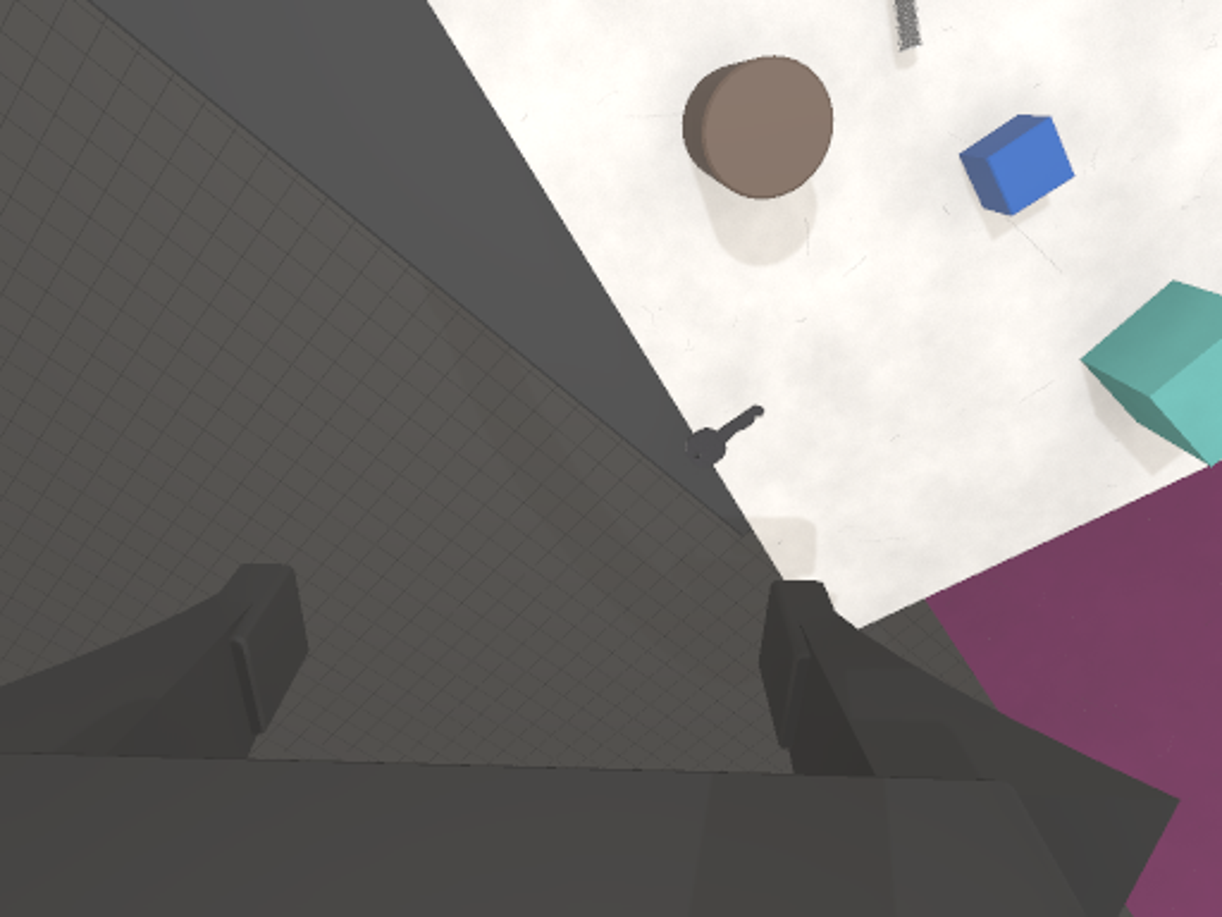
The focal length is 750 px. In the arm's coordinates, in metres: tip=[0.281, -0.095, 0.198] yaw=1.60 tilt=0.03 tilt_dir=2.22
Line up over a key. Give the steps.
Key: at (717, 438)
Spot straight below the gripper: (575, 272)
Offset right in the image ≈ 0.076 m
Offset up in the image ≈ -0.084 m
Image right, in the arm's axes = (cos(yaw), sin(yaw)) = (cos(1.60), sin(1.60)) = (-0.029, 1.000)
Image up, in the arm's axes = (-sin(yaw), cos(yaw)) = (-1.000, -0.029)
Move = offset right · image right + offset up · image up = 0.076 · (-0.029, 1.000) + (-0.084) · (-1.000, -0.029) = (0.082, 0.078) m
Goal = tip + move = (0.281, -0.095) + (0.082, 0.078) = (0.363, -0.017) m
Length of the move = √(0.082² + 0.078²) = 0.113 m
Already lined up (within 0.02 m)? 0.113 ≥ 0.02, so no
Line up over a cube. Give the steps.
Cube: at (1017, 163)
Spot straight below the gripper: (575, 272)
Offset right in the image ≈ 0.187 m
Offset up in the image ≈ 0.057 m
Image right, in the arm's axes = (cos(yaw), sin(yaw)) = (cos(1.60), sin(1.60)) = (-0.029, 1.000)
Image up, in the arm's axes = (-sin(yaw), cos(yaw)) = (-1.000, -0.029)
Move = offset right · image right + offset up · image up = 0.187 · (-0.029, 1.000) + 0.057 · (-1.000, -0.029) = (-0.062, 0.185) m
Goal = tip + move = (0.281, -0.095) + (-0.062, 0.185) = (0.219, 0.090) m
Length of the move = √((-0.062)² + 0.185²) = 0.195 m
Already lined up (within 0.02 m)? 0.195 ≥ 0.02, so no
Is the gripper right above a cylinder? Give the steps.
Cylinder: at (760, 125)
Spot straight below the gripper: (575, 272)
Offset right in the image ≈ 0.067 m
Offset up in the image ≈ 0.069 m
Image right, in the arm's axes = (cos(yaw), sin(yaw)) = (cos(1.60), sin(1.60)) = (-0.029, 1.000)
Image up, in the arm's axes = (-sin(yaw), cos(yaw)) = (-1.000, -0.029)
Move = offset right · image right + offset up · image up = 0.067 · (-0.029, 1.000) + 0.069 · (-1.000, -0.029) = (-0.071, 0.065) m
Goal = tip + move = (0.281, -0.095) + (-0.071, 0.065) = (0.210, -0.030) m
Length of the move = √((-0.071)² + 0.065²) = 0.096 m
Lined up (within 0.02 m)? 0.096 ≥ 0.02, so no
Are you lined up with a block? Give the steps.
Block: at (1170, 368)
Spot straight below the gripper: (575, 272)
Offset right in the image ≈ 0.268 m
Offset up in the image ≈ -0.026 m
Image right, in the arm's axes = (cos(yaw), sin(yaw)) = (cos(1.60), sin(1.60)) = (-0.029, 1.000)
Image up, in the arm's axes = (-sin(yaw), cos(yaw)) = (-1.000, -0.029)
Move = offset right · image right + offset up · image up = 0.268 · (-0.029, 1.000) + (-0.026) · (-1.000, -0.029) = (0.018, 0.269) m
Goal = tip + move = (0.281, -0.095) + (0.018, 0.269) = (0.299, 0.174) m
Length of the move = √(0.018² + 0.269²) = 0.270 m
Lined up (within 0.02 m)? 0.270 ≥ 0.02, so no
